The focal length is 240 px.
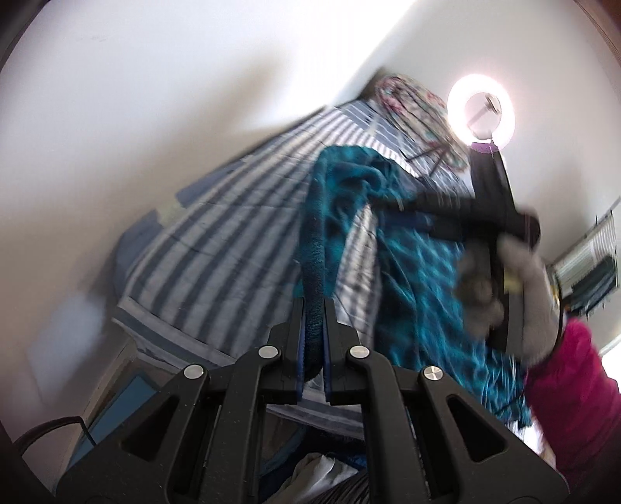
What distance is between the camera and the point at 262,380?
6.8 centimetres

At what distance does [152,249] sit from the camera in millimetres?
184

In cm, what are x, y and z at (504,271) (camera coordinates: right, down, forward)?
(13.4, 1.7, 12.5)

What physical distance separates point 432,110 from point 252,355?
1.49 meters

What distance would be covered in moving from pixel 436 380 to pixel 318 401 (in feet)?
0.52

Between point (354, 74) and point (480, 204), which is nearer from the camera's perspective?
point (480, 204)

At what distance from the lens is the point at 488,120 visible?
0.61 meters

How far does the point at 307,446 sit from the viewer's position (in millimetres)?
354

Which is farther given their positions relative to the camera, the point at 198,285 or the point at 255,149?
the point at 255,149

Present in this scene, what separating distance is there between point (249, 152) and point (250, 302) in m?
0.28

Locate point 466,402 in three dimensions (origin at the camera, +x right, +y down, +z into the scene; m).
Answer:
(0.048, 0.049, 0.051)

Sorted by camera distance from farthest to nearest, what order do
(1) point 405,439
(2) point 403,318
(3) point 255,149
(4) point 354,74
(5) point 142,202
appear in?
(4) point 354,74 > (3) point 255,149 > (2) point 403,318 > (5) point 142,202 > (1) point 405,439

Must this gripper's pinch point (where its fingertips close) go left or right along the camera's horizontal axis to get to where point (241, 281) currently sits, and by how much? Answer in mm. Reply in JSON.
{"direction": "left", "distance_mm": 67}

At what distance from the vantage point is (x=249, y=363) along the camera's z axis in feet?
0.24

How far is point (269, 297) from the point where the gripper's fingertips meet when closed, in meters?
0.11

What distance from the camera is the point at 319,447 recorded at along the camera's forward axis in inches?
13.62

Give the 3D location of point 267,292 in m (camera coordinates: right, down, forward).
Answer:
(-0.044, 0.045, 0.230)

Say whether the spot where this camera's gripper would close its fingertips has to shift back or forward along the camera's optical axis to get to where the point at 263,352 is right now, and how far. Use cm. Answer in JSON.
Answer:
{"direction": "back", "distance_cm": 5.1}

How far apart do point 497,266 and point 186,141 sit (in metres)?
0.29

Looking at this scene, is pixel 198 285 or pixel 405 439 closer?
pixel 405 439

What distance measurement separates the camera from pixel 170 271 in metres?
0.18

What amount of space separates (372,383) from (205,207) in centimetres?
24.0

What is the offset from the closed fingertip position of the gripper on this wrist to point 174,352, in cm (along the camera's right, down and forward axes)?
(-10.9, 4.9, 2.3)

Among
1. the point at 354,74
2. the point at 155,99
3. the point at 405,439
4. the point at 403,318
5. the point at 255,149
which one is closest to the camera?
the point at 405,439

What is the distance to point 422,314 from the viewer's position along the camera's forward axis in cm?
30.9

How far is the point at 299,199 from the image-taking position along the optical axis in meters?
0.33

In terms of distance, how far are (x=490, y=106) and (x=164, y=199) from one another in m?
0.98
